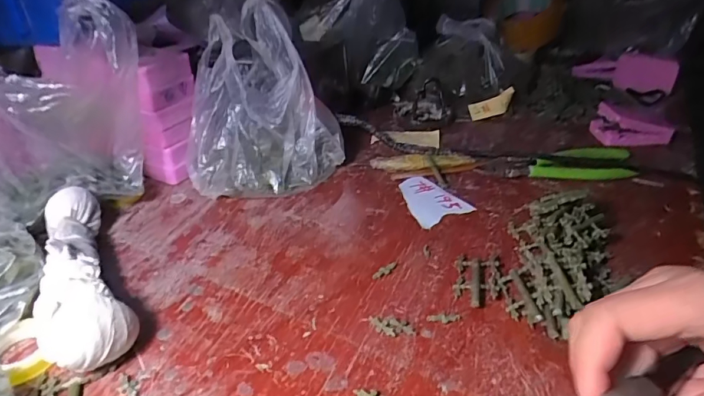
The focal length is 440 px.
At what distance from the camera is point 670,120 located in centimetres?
55.3

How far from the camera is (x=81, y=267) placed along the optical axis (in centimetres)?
27.1

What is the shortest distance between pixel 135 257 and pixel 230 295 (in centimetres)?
8.9

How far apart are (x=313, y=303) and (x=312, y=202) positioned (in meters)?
0.122

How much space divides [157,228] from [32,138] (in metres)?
0.106

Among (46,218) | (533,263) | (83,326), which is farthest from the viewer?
(46,218)

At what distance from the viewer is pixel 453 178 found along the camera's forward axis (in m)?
0.427

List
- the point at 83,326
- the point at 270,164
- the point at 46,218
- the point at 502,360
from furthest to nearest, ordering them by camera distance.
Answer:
the point at 270,164, the point at 46,218, the point at 502,360, the point at 83,326

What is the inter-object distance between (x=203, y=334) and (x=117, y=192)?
16.0 centimetres

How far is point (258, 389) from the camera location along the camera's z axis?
0.236m

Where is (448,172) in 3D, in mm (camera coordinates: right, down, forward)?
(94, -25, 433)

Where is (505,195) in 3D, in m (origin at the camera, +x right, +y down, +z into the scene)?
(0.140, -0.002, 0.402)

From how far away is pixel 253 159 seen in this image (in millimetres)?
390

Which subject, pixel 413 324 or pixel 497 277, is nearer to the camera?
pixel 413 324

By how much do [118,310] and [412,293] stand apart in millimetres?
178

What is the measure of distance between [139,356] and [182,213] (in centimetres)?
14.8

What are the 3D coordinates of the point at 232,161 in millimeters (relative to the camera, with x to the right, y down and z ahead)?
(-105, -32, 386)

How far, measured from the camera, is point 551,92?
582 mm

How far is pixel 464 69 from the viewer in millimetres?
585

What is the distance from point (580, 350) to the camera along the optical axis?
0.201 metres

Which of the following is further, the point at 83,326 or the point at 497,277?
the point at 497,277

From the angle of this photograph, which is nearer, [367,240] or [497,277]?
[497,277]

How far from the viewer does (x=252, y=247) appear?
34.0 cm
